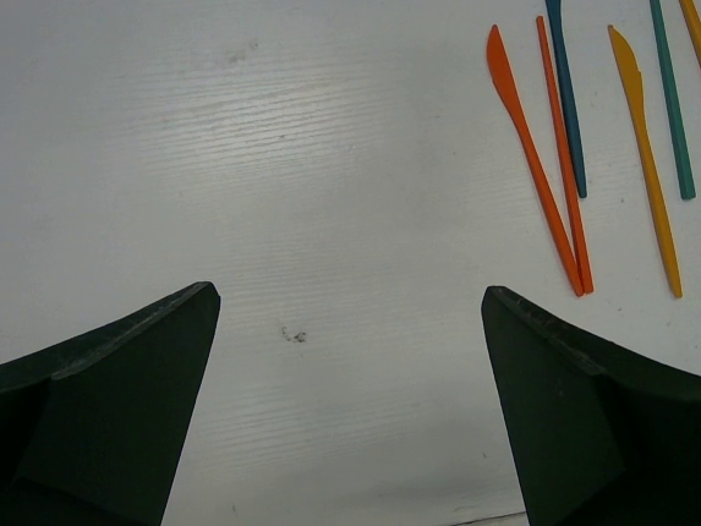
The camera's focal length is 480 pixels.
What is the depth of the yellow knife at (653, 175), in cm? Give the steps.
Real size ≈ 18.0 cm
Edge pixels: (620, 34), (682, 296)
Apparent size = sqrt((682 - 620)^2 + (296 - 34)^2) = 269 px
Distance = focal length * real size / apparent size = 480 * 18.0 / 269 = 32.1 cm
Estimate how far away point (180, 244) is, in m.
0.302
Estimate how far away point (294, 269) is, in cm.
30.4
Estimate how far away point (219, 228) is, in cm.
30.3
